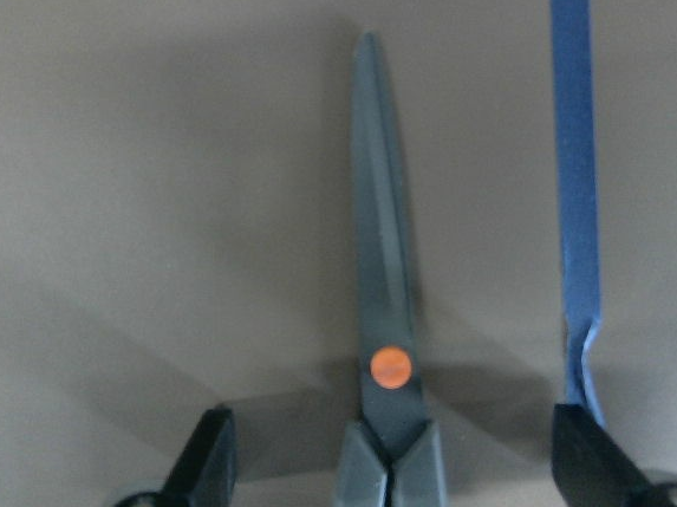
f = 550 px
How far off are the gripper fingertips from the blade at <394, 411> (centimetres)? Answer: 2.5 centimeters.
